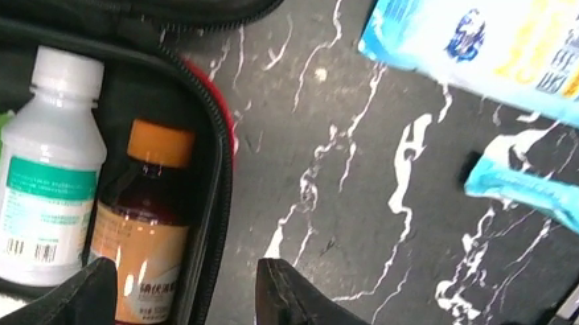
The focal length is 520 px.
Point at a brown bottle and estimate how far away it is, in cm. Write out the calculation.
Pixel: (140, 230)
Endpoints: (96, 224), (184, 242)
Size in the image = √((184 − 96)² + (242 − 224)²) = 90 px
Real size ≈ 4.0 cm
Distance = focal length × real size / size in the image = 520 × 4.0 / 90 = 23.1 cm
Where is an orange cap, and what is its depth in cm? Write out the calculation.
Pixel: (157, 144)
Endpoints: (129, 137), (191, 152)
Size in the image = √((191 − 129)² + (152 − 137)²) = 64 px
Real size ≈ 2.8 cm
Distance = focal length × real size / size in the image = 520 × 2.8 / 64 = 22.8 cm
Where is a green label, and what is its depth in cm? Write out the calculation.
Pixel: (32, 177)
Endpoints: (8, 173), (93, 189)
Size in the image = √((93 − 8)² + (189 − 173)²) = 86 px
Real size ≈ 3.6 cm
Distance = focal length × real size / size in the image = 520 × 3.6 / 86 = 21.8 cm
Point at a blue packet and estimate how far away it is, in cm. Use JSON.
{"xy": [566, 202], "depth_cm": 27.2}
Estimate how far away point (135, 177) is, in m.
0.229
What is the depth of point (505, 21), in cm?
24.2
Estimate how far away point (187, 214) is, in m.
0.228
